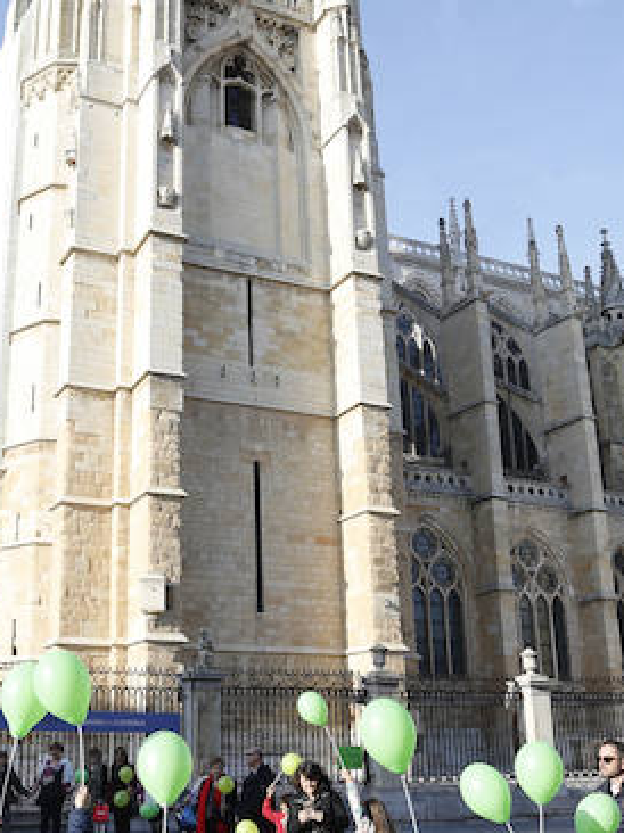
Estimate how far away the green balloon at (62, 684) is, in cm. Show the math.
Edge pixels: (62, 649), (62, 722)
Actual size ≈ 35.6 cm
Apparent size = 722 - 649 = 73 px
Focal length ≈ 970 px
Depth = focal length · actual size / apparent size = 970 · 35.6 / 73 = 473.0 cm
